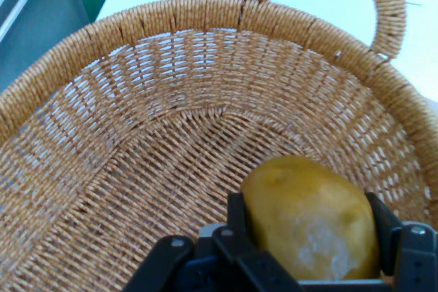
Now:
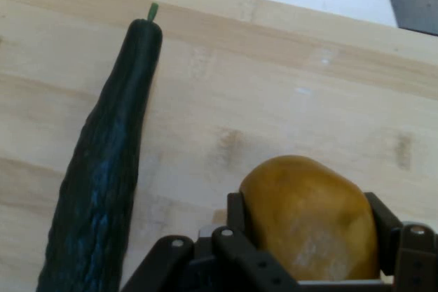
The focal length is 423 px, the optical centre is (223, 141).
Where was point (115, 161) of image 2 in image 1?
out of view
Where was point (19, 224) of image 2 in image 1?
out of view
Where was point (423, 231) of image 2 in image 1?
on the gripper
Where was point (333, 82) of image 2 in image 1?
out of view
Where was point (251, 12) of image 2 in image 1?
out of view
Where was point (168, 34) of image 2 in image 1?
out of view
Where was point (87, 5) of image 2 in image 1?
out of view
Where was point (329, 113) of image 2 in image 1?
out of view
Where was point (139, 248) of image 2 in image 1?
out of view
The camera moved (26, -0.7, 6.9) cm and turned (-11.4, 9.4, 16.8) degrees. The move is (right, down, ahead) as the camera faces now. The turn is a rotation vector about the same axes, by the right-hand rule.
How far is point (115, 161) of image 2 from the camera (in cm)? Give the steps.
Match in image 1: out of view, so can't triangulate
Estimated depth ≈ 19.8 cm
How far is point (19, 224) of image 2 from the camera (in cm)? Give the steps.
Match in image 1: out of view, so can't triangulate
Estimated depth ≈ 21.7 cm
